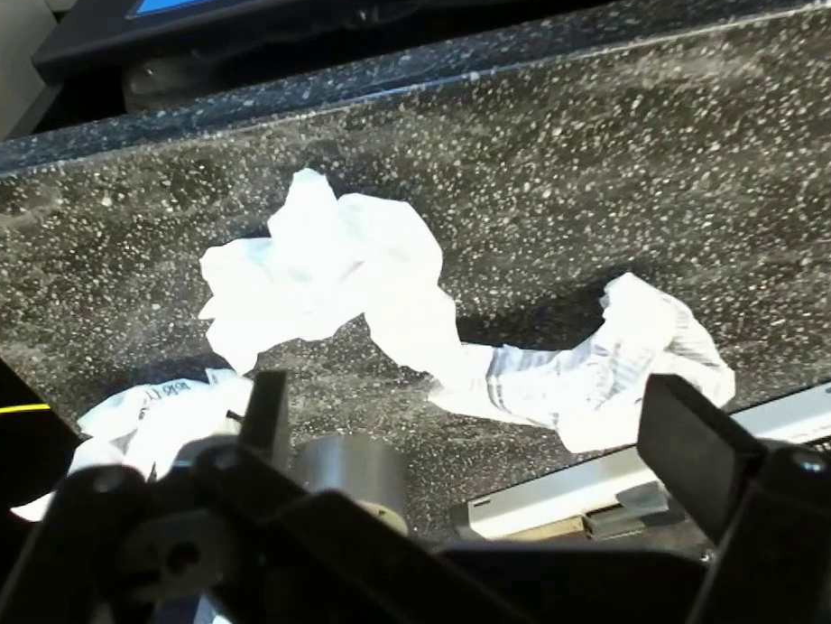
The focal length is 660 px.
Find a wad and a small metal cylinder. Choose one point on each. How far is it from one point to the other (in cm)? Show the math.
Wad: pixel (319, 272), depth ≈ 31.7 cm
Small metal cylinder: pixel (353, 475), depth ≈ 44.0 cm
Offset in the image plane ≈ 13.1 cm
Depth offset = 44.0 - 31.7 = 12.3 cm
Total distance = √(offset in the image plane² + depth offset²) = √(13.1² + 12.3²) = 18.0 cm
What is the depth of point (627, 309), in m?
0.300
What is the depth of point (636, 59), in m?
0.248
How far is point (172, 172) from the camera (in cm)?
30.0
